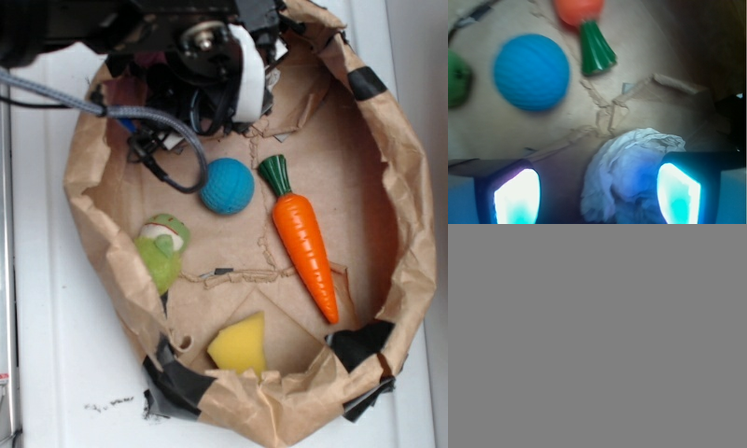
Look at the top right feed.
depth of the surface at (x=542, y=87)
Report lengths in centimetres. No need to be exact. 7
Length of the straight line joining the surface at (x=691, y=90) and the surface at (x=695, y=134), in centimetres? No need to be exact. 3
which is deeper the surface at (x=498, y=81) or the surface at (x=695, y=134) surface at (x=695, y=134)
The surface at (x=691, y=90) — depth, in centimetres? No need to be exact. 10
